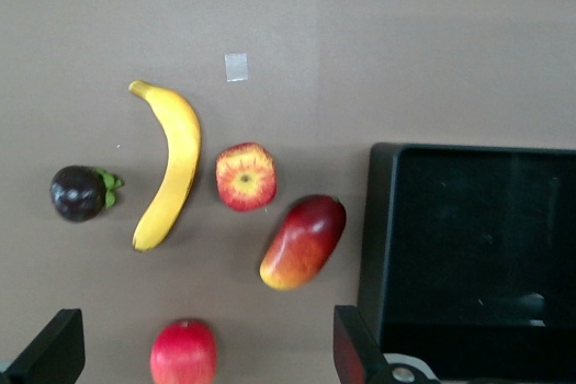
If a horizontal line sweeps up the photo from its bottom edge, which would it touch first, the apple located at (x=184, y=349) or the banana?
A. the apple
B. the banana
A. the apple
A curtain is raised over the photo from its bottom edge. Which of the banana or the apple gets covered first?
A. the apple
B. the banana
A. the apple
